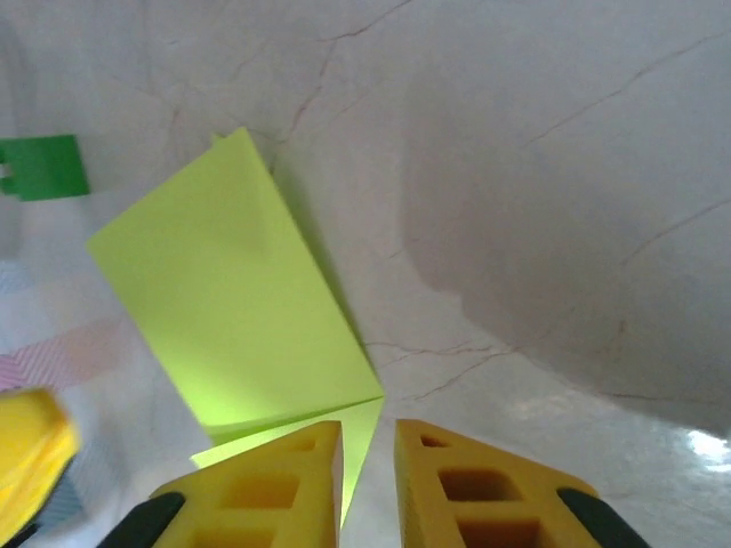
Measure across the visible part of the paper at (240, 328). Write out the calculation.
True size: about 9.1 cm
Edge pixels: (164, 184), (289, 420)
Size in the image = sqrt((289 - 164)^2 + (420 - 184)^2) = 267 px
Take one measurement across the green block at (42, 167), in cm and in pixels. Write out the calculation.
True size: about 3.1 cm
Edge pixels: (40, 138), (45, 199)
Size in the image = sqrt((45 - 40)^2 + (199 - 138)^2) = 61 px
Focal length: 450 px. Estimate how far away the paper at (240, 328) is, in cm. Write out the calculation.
Depth = focal length * true size / size in the image = 450 * 9.1 / 267 = 15.3 cm
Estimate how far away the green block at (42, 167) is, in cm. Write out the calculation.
Depth = focal length * true size / size in the image = 450 * 3.1 / 61 = 22.9 cm
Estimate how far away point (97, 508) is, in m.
0.529
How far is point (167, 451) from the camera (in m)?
0.293
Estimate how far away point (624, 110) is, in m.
0.077
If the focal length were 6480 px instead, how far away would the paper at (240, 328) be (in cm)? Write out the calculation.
Depth = focal length * true size / size in the image = 6480 * 9.1 / 267 = 220.9 cm
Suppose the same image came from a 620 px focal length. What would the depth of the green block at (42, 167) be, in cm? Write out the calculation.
Depth = focal length * true size / size in the image = 620 * 3.1 / 61 = 31.5 cm
